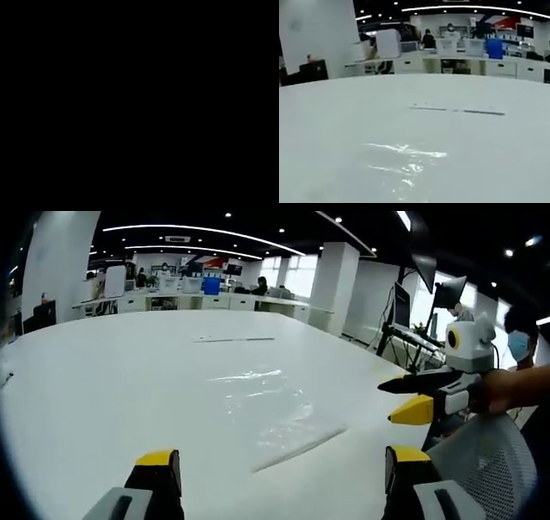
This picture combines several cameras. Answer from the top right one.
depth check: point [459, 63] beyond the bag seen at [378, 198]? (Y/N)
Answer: Y
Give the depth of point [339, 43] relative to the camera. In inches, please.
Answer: About 107.8 in.
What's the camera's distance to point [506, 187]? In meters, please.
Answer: The camera is 0.252 m from point [506, 187].
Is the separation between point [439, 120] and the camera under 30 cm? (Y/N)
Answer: N
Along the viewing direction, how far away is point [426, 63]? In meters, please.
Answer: 2.611 m or so.
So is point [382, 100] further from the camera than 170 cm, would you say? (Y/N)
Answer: N
